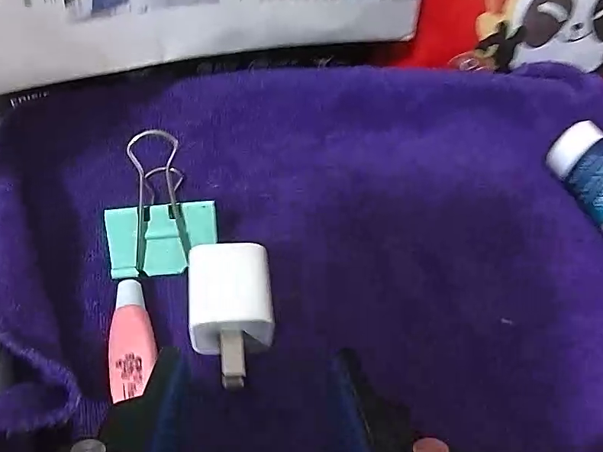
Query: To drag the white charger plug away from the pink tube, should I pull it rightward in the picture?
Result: yes
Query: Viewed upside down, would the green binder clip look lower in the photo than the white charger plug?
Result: yes
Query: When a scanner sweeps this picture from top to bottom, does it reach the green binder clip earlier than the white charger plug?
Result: yes
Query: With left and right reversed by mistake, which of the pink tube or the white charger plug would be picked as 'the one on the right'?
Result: the pink tube
